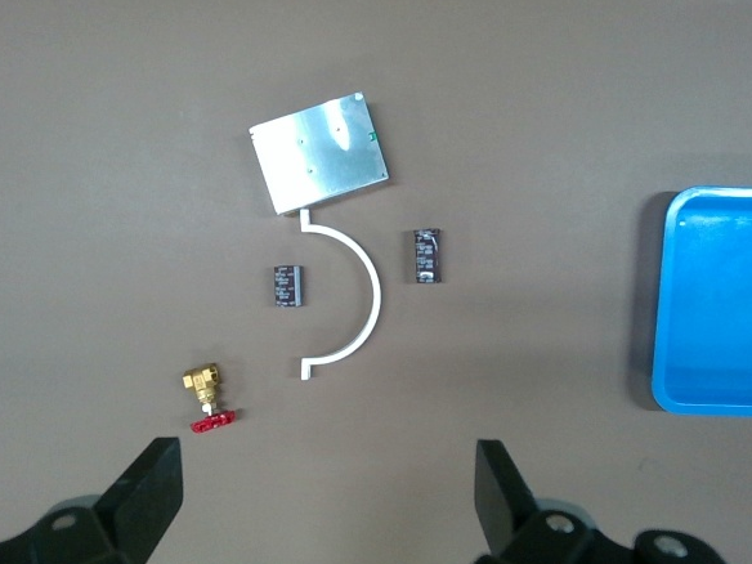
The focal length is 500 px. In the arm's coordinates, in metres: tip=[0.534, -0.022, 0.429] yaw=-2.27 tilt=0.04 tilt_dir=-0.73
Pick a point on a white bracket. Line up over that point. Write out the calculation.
White bracket: at (308, 227)
Where the gripper would land: (351, 313)
Gap right in the image ≈ -0.045 m
Gap up in the image ≈ 0.102 m
Image right, in the arm's axes = (cos(yaw), sin(yaw)) = (cos(-2.27), sin(-2.27)) = (-0.644, -0.765)
Image up, in the arm's axes = (-sin(yaw), cos(yaw)) = (0.765, -0.644)
Move = gap right * image right + gap up * image up = -0.045 * (-0.644, -0.765) + 0.102 * (0.765, -0.644) = (0.107, -0.031) m
New position = tip + move = (0.534, -0.022) + (0.107, -0.031) = (0.641, -0.053) m
Length of the move = sqrt(0.107^2 + (-0.031)^2) = 0.111 m
Lined up to begin with (within 0.02 m)? 0.111 >= 0.02, so no
